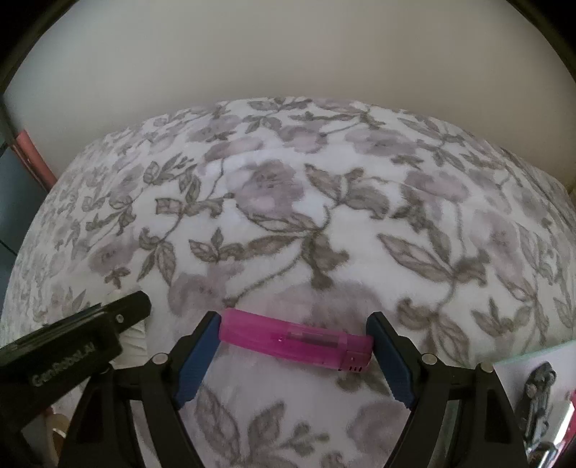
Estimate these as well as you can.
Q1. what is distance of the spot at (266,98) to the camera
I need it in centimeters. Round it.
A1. Estimated at 28 cm.

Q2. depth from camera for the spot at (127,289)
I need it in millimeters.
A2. Close to 149 mm.

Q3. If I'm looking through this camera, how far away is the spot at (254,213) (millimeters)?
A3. I'd estimate 167 mm.

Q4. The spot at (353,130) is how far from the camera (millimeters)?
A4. The depth is 212 mm.

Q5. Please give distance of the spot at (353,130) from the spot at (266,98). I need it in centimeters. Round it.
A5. Looks like 16 cm.

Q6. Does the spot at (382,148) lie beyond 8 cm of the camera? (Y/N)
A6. Y

